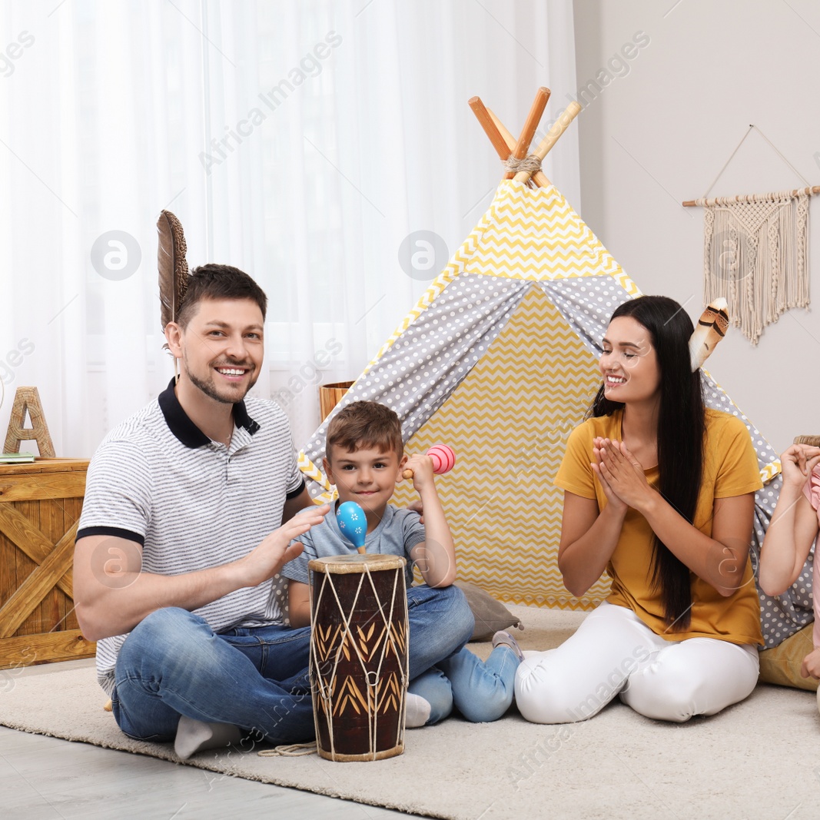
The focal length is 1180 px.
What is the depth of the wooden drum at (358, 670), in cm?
177.6
